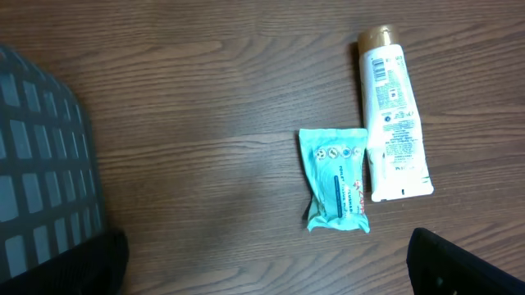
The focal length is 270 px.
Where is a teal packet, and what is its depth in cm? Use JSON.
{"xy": [332, 147], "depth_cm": 32.4}
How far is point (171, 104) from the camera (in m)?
0.325
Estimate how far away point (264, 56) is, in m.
0.340
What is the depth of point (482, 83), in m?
0.376
